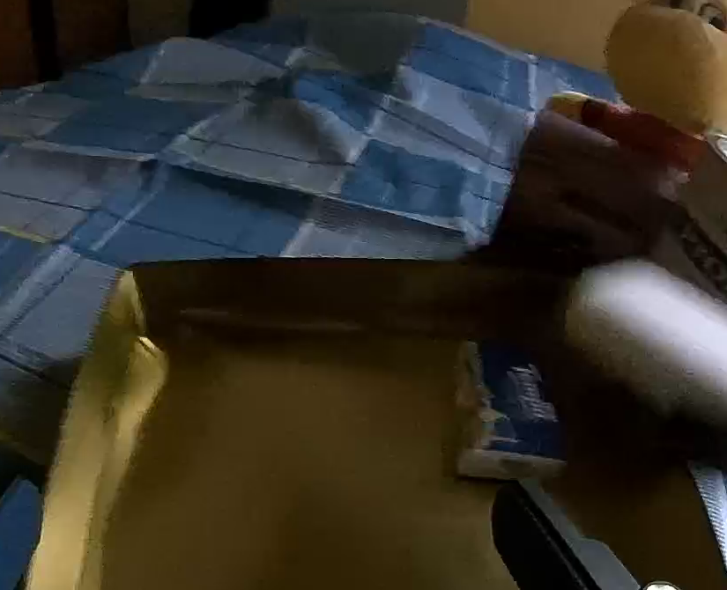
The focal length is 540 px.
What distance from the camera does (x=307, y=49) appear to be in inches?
29.31

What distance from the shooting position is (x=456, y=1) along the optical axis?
2.868 feet

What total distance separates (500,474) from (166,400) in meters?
0.179

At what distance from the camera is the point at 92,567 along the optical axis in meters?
0.194

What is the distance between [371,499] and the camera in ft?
0.802

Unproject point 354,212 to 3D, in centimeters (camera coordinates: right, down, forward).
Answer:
(-0.6, -6.6, 43.6)

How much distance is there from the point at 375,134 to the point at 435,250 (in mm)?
209

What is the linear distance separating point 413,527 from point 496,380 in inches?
3.38

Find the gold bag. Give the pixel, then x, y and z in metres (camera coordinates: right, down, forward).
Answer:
[296, 540], at (-0.027, 0.110, 0.224)

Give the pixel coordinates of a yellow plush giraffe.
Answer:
(686, 55)

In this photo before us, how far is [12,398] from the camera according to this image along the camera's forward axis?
0.841ft

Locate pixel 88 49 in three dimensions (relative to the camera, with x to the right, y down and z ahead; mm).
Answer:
(-647, -620, 1107)

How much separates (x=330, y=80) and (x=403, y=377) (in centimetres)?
45.8

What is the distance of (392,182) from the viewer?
19.05 inches

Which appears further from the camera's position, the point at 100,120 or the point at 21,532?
the point at 100,120

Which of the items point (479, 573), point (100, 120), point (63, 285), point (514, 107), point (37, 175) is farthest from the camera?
point (514, 107)

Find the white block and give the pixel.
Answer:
(702,356)

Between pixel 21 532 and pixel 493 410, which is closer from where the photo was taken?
pixel 21 532

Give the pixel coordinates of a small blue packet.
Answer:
[508,418]

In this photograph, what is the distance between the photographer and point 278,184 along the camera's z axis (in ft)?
1.480

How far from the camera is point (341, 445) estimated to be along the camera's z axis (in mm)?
266
